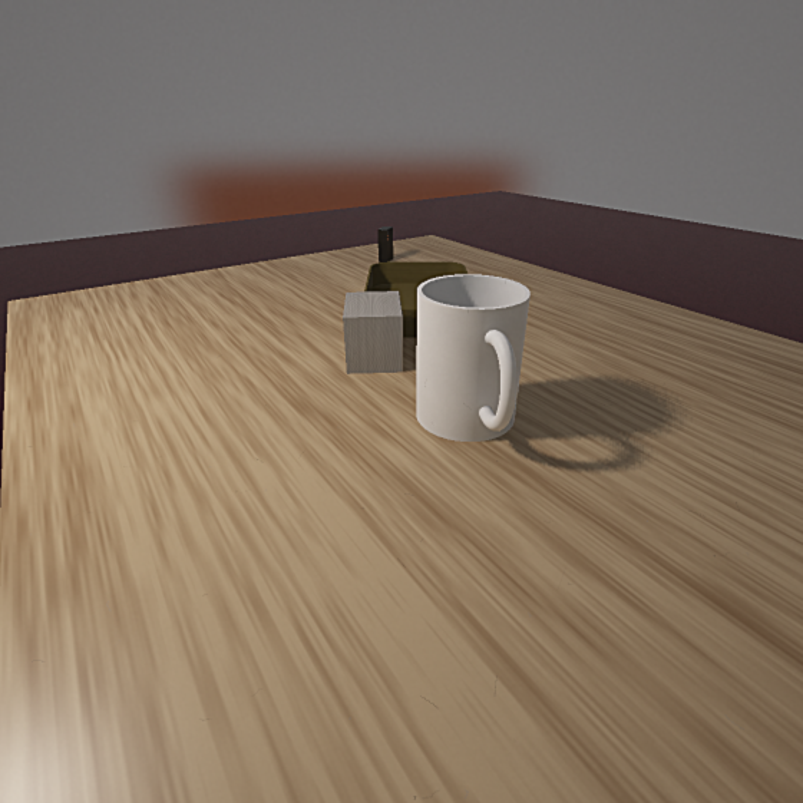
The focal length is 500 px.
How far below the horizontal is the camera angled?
Approx. 30 deg

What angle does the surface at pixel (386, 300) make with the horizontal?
Approx. 0 deg

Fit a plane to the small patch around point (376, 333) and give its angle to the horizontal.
Approx. 90 deg

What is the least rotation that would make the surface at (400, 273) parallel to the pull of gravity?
Approx. 0 deg

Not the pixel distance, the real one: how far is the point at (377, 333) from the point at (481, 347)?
Approx. 13.9 cm

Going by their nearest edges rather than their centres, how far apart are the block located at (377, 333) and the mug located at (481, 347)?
Approx. 5.1 cm

